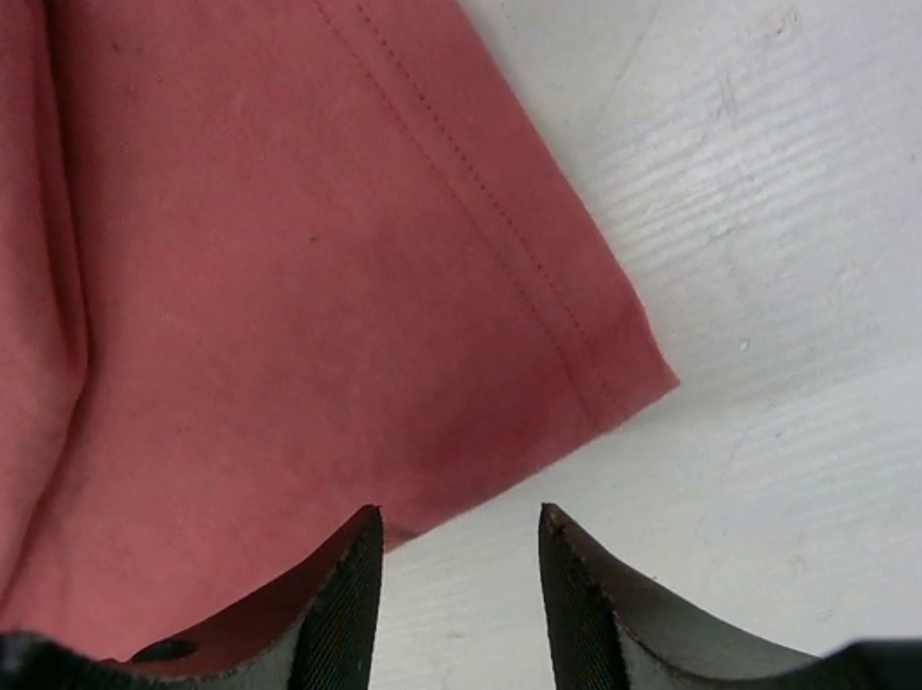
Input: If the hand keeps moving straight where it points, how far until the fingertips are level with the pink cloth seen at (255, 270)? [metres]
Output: 0.034
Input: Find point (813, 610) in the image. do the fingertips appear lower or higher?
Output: higher
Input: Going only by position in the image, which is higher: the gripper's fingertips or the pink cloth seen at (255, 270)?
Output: the pink cloth seen at (255, 270)
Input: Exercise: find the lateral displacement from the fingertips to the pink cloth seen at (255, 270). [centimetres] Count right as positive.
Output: -4.3
